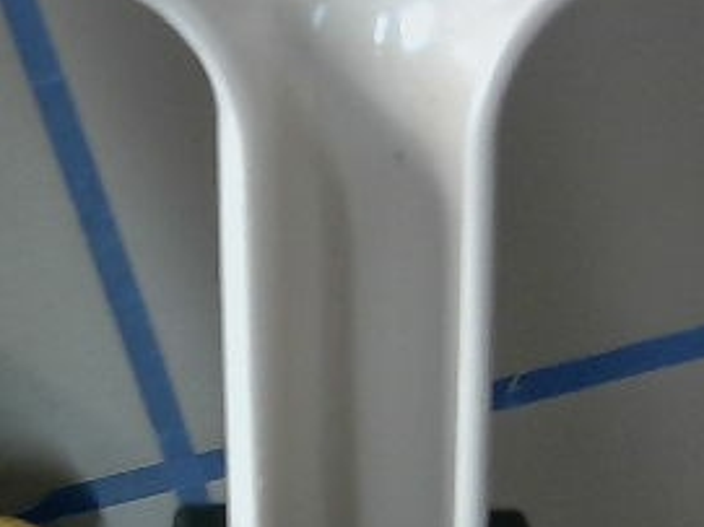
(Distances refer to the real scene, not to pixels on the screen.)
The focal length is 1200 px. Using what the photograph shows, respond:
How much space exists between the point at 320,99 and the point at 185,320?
0.18 metres

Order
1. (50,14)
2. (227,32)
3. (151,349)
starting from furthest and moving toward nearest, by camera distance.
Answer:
(151,349) > (50,14) > (227,32)

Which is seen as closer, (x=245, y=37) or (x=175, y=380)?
(x=245, y=37)

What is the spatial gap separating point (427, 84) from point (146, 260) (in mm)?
184

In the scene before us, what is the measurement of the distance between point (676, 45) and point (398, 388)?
193 mm

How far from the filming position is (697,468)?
342 millimetres

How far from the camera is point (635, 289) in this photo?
0.33 m

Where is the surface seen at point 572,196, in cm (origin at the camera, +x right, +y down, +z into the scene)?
(5.7, -1.8, 32.1)

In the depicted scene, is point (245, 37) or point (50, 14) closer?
point (245, 37)

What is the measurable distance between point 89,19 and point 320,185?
0.17 metres

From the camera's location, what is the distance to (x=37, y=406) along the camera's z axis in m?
0.33

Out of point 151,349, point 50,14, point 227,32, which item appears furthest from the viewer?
point 151,349

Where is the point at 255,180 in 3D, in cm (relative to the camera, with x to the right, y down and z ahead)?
(-1.1, -1.0, 14.3)

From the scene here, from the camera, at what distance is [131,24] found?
0.30 metres

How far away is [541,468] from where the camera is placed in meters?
0.34

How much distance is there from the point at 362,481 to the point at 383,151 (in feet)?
0.14

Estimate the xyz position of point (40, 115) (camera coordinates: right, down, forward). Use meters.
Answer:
(-0.080, -0.038, 0.306)

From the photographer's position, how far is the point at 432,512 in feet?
0.49

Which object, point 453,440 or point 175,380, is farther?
point 175,380

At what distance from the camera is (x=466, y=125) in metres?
0.15

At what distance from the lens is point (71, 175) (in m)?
0.31

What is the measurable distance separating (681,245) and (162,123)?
14.0 centimetres

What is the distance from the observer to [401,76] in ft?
0.48
